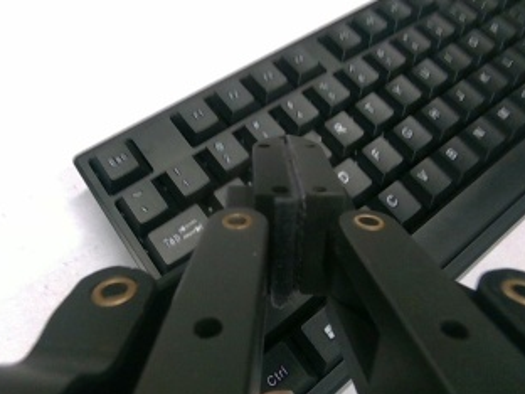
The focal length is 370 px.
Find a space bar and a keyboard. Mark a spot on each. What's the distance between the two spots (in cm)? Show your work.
Space bar: pixel (458, 223), depth ≈ 14.3 cm
Keyboard: pixel (446, 95), depth ≈ 16.9 cm
Difference in the image plane ≈ 5.9 cm
Depth difference = 16.9 − 14.3 = 2.6 cm
Straight-line distance = √(difference in the image plane² + depth difference²) = √(5.9² + 2.6²) = 6.4 cm
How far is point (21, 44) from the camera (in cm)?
19.3
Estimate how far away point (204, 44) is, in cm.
20.0
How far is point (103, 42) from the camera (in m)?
0.20
